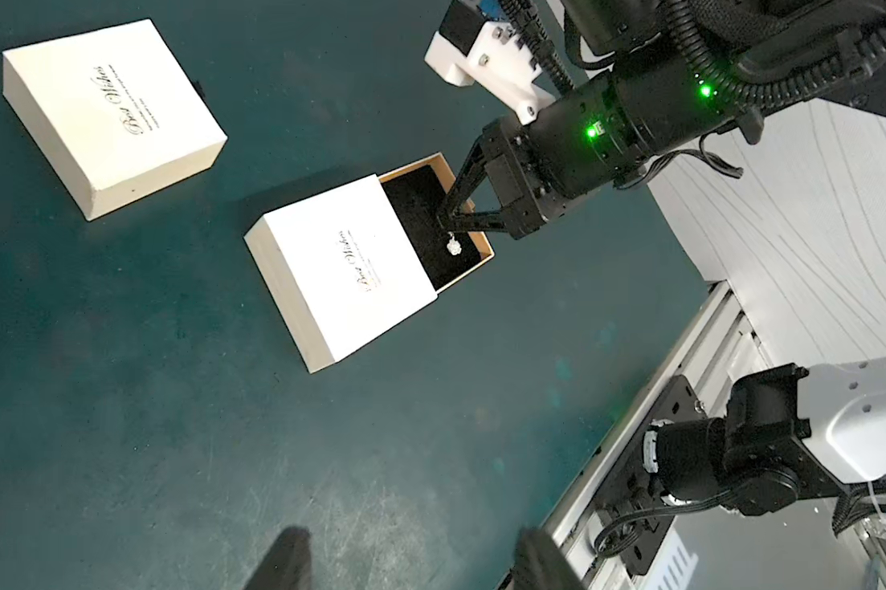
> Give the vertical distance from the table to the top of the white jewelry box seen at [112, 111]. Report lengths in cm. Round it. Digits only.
3
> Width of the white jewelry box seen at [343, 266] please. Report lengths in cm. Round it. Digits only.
9
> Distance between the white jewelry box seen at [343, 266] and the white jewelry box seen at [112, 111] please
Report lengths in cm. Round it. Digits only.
14
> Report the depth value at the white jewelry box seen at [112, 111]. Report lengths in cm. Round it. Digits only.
28
